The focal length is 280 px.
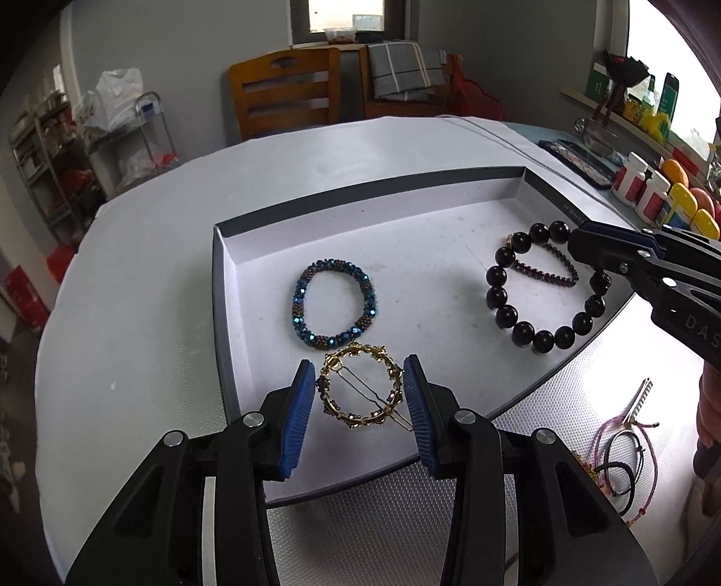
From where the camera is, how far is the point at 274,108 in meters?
0.844

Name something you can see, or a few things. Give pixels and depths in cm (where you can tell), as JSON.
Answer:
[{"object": "blue beaded bracelet", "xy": [334, 309]}, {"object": "small comb", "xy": [639, 402]}, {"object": "gold round hair clip", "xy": [361, 392], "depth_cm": 13.7}, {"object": "thin dark red bead bracelet", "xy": [548, 268]}, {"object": "black bead bracelet", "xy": [541, 293]}]

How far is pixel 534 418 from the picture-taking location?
125 millimetres

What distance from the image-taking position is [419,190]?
210mm

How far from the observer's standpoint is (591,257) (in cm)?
11.0

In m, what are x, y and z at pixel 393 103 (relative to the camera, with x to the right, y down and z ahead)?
(0.124, -0.741, 0.862)

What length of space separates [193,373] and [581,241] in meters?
0.239

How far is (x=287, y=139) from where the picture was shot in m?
0.358

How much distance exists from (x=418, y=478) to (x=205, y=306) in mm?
173

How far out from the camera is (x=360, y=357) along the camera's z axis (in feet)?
0.485

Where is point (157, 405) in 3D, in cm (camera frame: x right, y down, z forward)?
(-12.7, 6.7, 13.0)

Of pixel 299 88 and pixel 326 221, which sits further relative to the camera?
pixel 299 88

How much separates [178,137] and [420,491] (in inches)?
48.98

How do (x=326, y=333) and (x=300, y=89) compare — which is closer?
(x=326, y=333)

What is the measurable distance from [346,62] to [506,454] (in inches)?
45.12

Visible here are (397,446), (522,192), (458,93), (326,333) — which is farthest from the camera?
(458,93)

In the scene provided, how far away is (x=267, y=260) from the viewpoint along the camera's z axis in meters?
0.197

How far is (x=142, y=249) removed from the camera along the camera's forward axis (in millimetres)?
219
